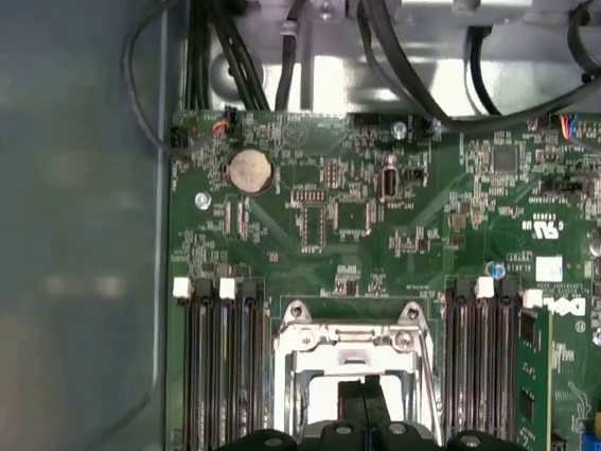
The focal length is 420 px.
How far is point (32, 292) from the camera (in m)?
0.116
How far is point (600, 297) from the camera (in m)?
0.203
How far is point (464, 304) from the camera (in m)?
0.193
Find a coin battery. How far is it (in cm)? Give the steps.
Pixel: (249, 168)
Opposite edges: (237, 153), (264, 190)
Span in the image = √((264 − 237)² + (190 − 153)²) = 46 px
True span ≈ 2.2 cm
Depth = focal length × true span / span in the image = 420 × 2.2 / 46 = 20.1 cm
